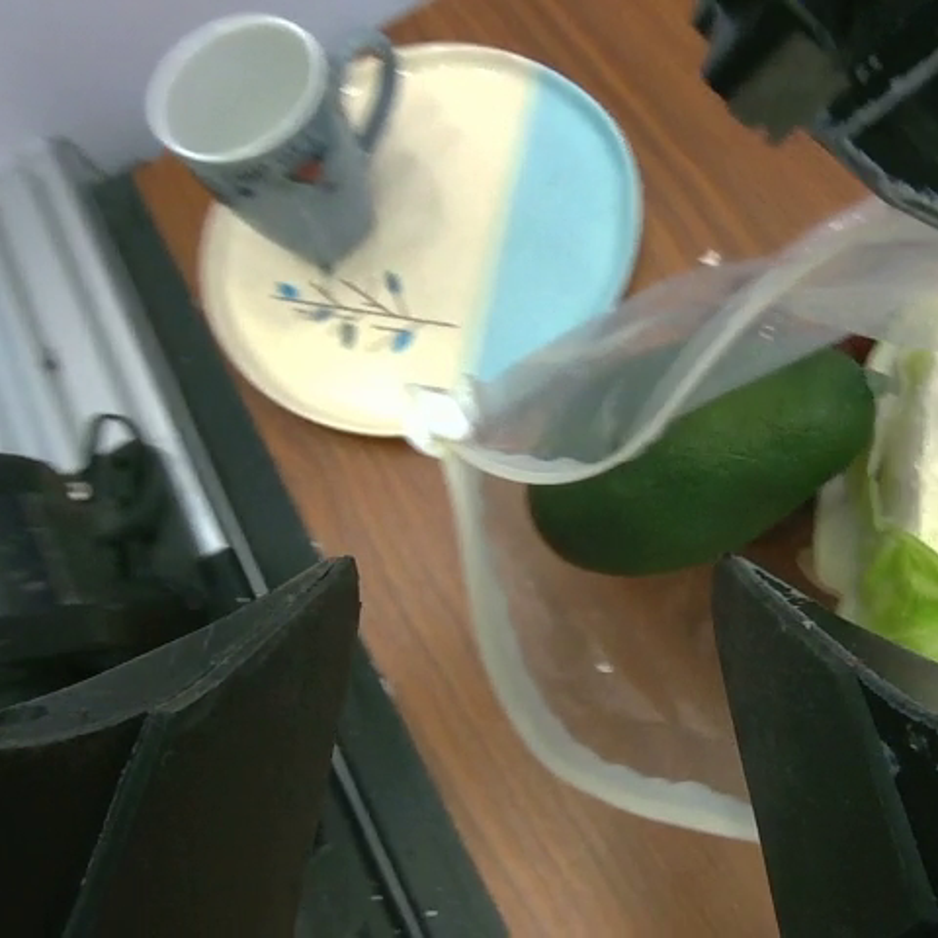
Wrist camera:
1. Is the bag @ (598,663) located on the left relative to the gripper in this image?
(A) No (B) Yes
(A)
2. quick check: the cream-and-blue plate @ (505,239) left or right of the tool tip
(A) left (B) right
(A)
3. Measure the gap from the fingertips to the grey cup @ (243,98).
(A) 250 mm (B) 134 mm (C) 72 mm (D) 467 mm
(A)
4. How far does the arm still need to advance before the fingertips are even with the bag @ (598,663)?
(A) 57 mm (B) 37 mm (C) 24 mm
(A)
